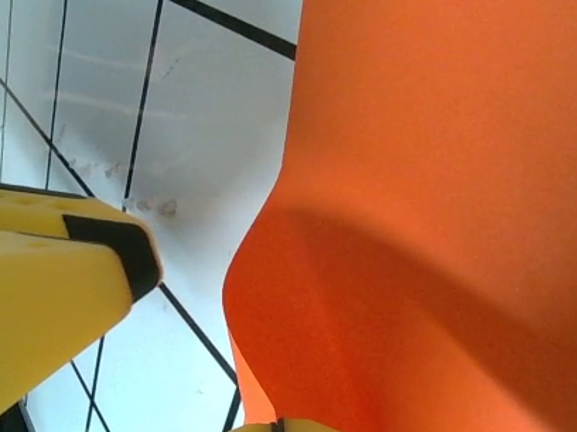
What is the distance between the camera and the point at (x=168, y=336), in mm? 211 millimeters.
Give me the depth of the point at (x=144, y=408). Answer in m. 0.232 meters.
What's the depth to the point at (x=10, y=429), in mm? 390 millimeters.
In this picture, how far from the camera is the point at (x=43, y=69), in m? 0.311 meters.
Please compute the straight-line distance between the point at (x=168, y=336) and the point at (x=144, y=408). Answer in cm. 4.4 centimeters.
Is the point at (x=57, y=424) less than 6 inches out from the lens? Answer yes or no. No.
